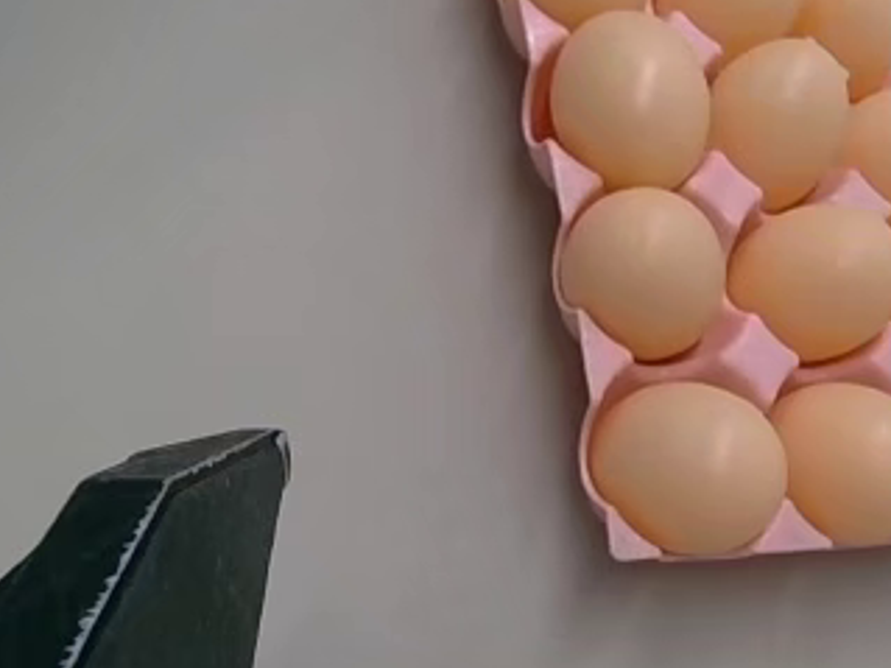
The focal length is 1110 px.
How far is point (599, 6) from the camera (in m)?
0.280
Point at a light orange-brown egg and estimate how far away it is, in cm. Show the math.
Location: (629, 82)
Edge pixels: (551, 99), (708, 99)
Span in the image = 708 − 551 = 157 px
Physical span ≈ 3.8 cm
Distance = focal length × physical span / span in the image = 1110 × 3.8 / 157 = 26.9 cm
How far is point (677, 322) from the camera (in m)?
0.249
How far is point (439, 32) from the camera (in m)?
0.305
